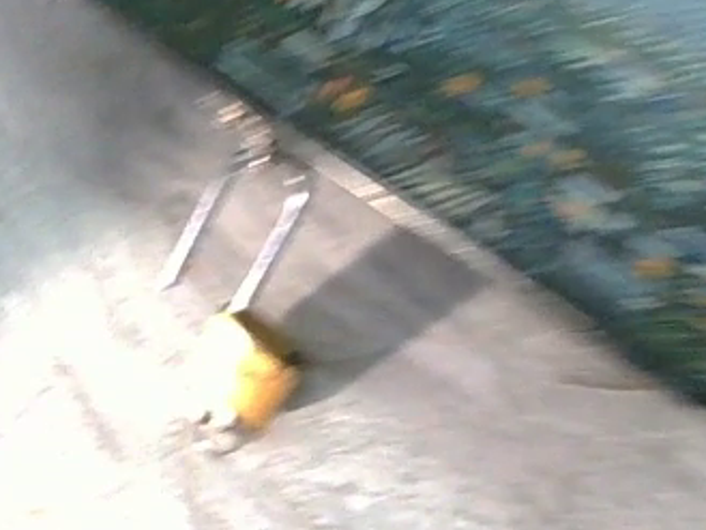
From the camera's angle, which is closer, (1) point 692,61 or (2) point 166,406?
(1) point 692,61

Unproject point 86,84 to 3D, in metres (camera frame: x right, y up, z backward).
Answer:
(-0.099, 0.067, -0.308)

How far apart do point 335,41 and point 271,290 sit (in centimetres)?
10.7

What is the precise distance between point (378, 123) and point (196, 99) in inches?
5.43

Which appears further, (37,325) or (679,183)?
(37,325)

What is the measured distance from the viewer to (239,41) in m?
0.184

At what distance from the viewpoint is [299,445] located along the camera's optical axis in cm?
25.1

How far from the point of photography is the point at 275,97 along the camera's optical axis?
0.584ft

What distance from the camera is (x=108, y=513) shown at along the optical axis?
0.269m

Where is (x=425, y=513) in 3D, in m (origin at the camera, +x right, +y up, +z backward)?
(0.020, -0.067, -0.235)

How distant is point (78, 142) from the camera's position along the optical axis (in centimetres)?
30.3

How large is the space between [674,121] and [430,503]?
0.431ft

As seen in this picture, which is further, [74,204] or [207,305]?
[74,204]

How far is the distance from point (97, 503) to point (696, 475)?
0.177 meters

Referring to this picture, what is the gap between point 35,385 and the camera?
28.8cm

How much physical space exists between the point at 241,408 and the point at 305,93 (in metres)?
0.112

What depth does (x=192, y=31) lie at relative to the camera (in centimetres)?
19.0

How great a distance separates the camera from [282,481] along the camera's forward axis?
251mm

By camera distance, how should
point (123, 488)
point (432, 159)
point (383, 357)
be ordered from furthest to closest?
1. point (123, 488)
2. point (383, 357)
3. point (432, 159)

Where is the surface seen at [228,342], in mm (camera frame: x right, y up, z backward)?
(-38, -23, -259)

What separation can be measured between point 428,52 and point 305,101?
0.091 feet

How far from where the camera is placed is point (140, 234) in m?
0.286

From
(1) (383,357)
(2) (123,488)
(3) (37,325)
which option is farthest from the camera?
(3) (37,325)
